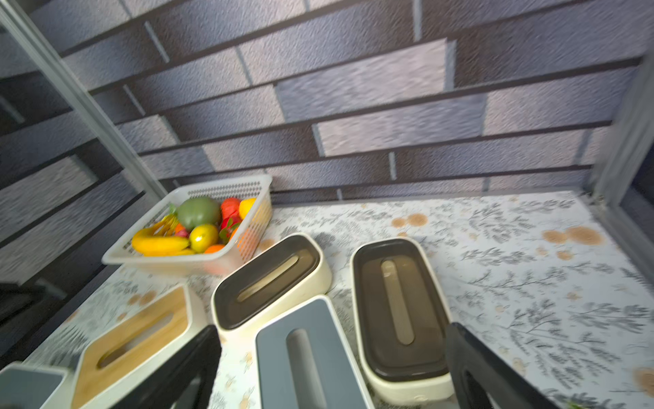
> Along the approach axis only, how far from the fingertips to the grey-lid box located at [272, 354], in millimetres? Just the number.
133
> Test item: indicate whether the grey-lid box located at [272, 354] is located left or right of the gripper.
left
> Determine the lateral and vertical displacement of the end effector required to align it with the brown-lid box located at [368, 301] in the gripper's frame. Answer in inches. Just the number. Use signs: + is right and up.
(+2.0, -6.7)
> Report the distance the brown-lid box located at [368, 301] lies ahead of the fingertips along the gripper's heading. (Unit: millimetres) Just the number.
172
